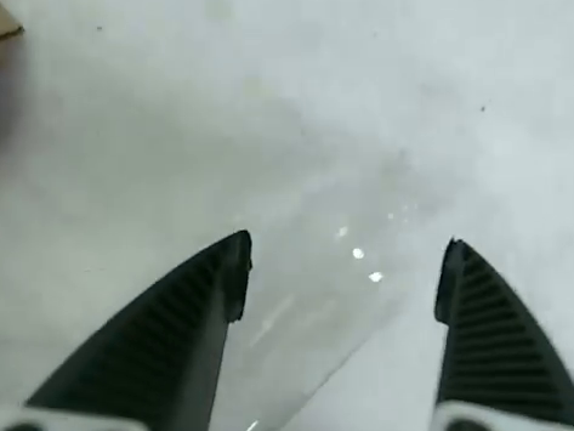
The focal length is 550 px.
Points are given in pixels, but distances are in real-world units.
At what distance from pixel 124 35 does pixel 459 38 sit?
0.10 meters

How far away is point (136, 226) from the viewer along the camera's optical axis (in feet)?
0.61

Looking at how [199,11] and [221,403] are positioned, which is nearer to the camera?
[199,11]

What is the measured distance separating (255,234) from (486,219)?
76 mm

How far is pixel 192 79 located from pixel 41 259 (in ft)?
0.28

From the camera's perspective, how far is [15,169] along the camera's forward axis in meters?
0.18

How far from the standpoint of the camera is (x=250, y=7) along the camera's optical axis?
6.03 inches

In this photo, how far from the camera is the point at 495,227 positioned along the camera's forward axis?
179 mm

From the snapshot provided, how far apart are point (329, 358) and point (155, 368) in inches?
4.80

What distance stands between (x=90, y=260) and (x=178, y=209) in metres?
0.04

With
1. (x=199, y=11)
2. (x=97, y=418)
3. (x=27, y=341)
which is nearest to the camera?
(x=97, y=418)

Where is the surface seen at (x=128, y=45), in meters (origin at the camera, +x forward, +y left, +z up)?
(0.160, 0.047, 0.050)

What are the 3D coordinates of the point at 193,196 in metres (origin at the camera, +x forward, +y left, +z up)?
(0.180, 0.031, 0.006)

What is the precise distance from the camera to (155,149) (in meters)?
0.17

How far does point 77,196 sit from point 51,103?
0.03 m

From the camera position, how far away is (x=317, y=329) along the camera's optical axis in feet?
0.66

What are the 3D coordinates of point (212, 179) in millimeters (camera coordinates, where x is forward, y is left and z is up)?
(177, 24, 12)

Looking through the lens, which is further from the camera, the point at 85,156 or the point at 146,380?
the point at 85,156

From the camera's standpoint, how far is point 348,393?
213 mm

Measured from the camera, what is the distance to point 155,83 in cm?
16.4

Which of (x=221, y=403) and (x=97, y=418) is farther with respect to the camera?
(x=221, y=403)

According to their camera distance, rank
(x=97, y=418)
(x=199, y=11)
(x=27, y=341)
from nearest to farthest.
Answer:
(x=97, y=418) → (x=199, y=11) → (x=27, y=341)

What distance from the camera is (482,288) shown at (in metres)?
0.11
